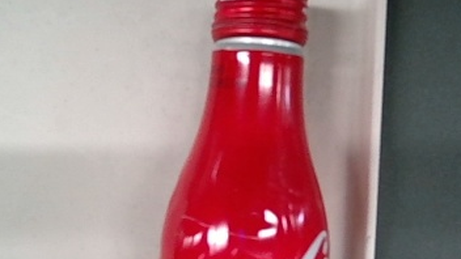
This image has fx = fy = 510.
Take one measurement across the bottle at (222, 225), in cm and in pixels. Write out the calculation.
Actual span ≈ 4.9 cm
Opposite edges: (165, 222), (328, 233)
Span in the image = √((328 − 165)² + (233 − 222)²) = 163 px
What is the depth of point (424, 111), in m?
0.186
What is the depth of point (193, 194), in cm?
14.7
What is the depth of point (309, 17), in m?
0.183
